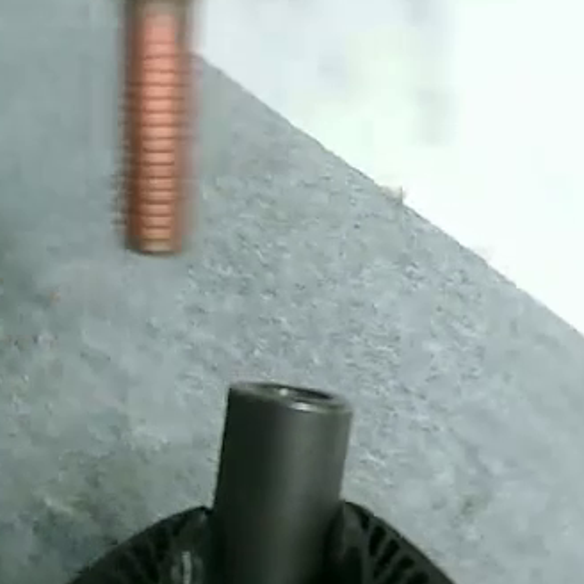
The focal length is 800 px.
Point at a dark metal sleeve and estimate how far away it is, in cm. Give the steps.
Position in the image: (275, 511)
Opposite edges: (213, 506), (332, 525)
Apparent size = √((332 - 213)² + (525 - 506)²) = 121 px
Physical size ≈ 1.9 cm
Distance from the camera = focal length × physical size / apparent size = 800 × 1.9 / 121 = 12.6 cm
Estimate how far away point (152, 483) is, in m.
0.244
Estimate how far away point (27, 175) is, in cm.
34.3
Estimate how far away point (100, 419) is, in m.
0.255
